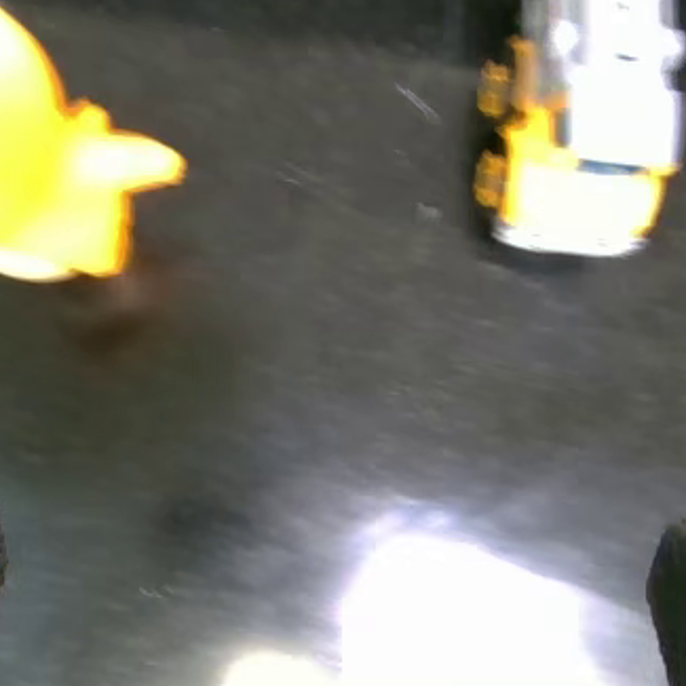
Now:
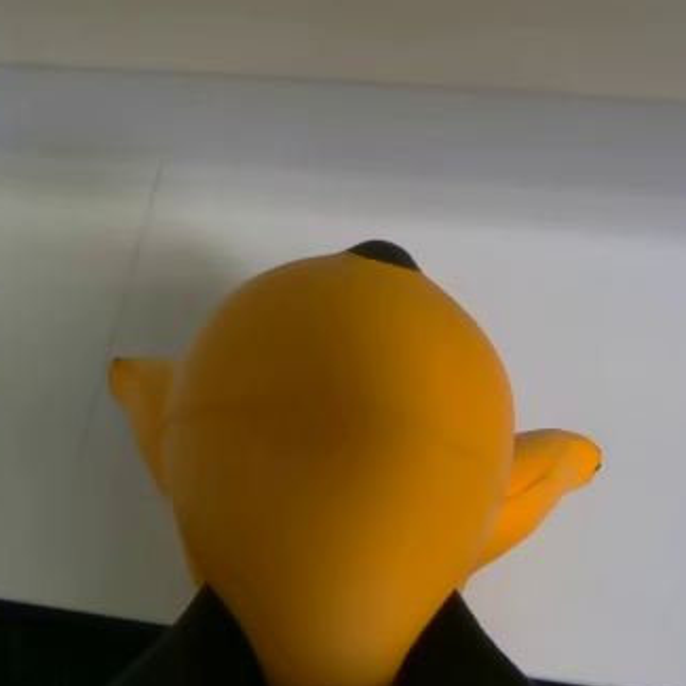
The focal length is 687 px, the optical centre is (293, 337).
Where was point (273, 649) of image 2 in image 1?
on the gripper
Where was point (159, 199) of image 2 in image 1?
out of view
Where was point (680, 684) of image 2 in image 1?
out of view
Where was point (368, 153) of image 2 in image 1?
out of view
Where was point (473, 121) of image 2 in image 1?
out of view
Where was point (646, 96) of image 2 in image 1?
out of view
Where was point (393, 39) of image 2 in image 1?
out of view
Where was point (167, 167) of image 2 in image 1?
out of view
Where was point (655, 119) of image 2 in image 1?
out of view
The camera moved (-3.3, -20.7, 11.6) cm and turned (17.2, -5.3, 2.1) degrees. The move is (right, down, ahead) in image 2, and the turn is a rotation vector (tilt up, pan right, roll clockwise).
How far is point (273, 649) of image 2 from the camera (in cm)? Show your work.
Match in image 1: it moves with the camera, so can't triangulate
Depth: about 6.5 cm
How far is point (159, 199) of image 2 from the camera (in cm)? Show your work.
Match in image 1: out of view, so can't triangulate
Depth: about 24.2 cm
